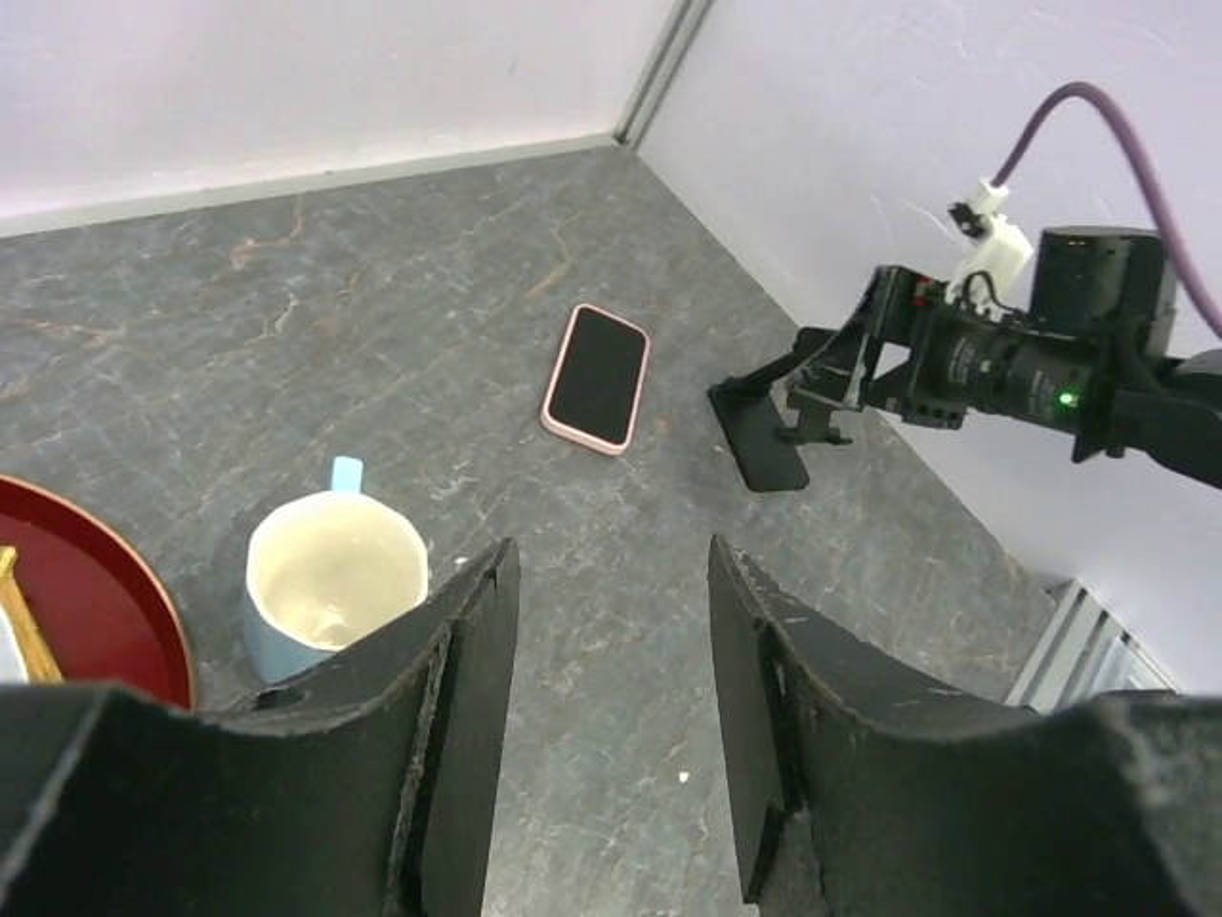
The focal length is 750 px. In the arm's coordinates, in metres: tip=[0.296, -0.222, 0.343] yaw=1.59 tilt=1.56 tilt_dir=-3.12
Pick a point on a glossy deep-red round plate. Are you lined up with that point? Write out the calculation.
Glossy deep-red round plate: pixel (104, 612)
Going straight down, the gripper lands at: (375, 863)
Error right in the picture: about -0.165 m
Error up in the picture: about 0.105 m
Picture right, in the arm's axes = (cos(yaw), sin(yaw)) = (cos(1.59), sin(1.59)) = (-0.019, 1.000)
Picture up, in the arm's axes = (-sin(yaw), cos(yaw)) = (-1.000, -0.019)
Move = error right * picture right + error up * picture up = -0.165 * (-0.019, 1.000) + 0.105 * (-1.000, -0.019) = (-0.102, -0.167) m
New position = tip + move = (0.296, -0.222) + (-0.102, -0.167) = (0.194, -0.389) m
Length of the move = sqrt((-0.102)^2 + (-0.167)^2) = 0.196 m
Lined up (within 0.02 m)? 0.196 >= 0.02, so no
